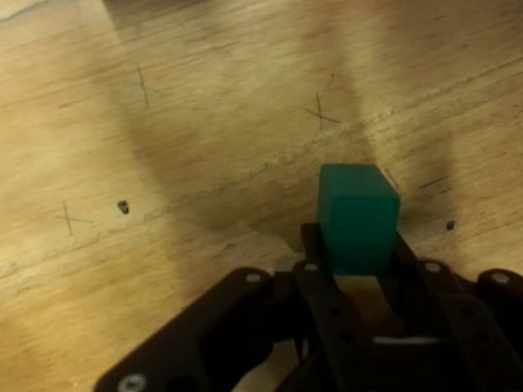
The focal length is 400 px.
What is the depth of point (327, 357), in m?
0.08
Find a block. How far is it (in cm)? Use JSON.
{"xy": [359, 231], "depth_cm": 14.0}
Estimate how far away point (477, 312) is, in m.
0.10
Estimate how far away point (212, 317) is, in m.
0.10
